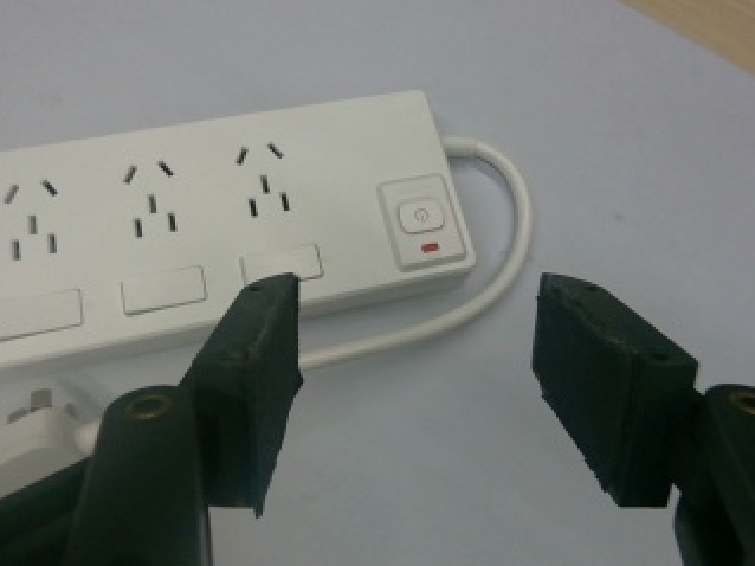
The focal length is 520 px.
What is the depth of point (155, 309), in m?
0.186
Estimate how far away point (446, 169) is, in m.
0.213
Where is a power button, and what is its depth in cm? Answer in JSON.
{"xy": [422, 214], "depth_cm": 20.3}
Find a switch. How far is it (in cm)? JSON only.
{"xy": [171, 287], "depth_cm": 18.9}
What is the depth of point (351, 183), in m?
0.207
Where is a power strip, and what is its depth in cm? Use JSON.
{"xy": [81, 249], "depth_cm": 19.1}
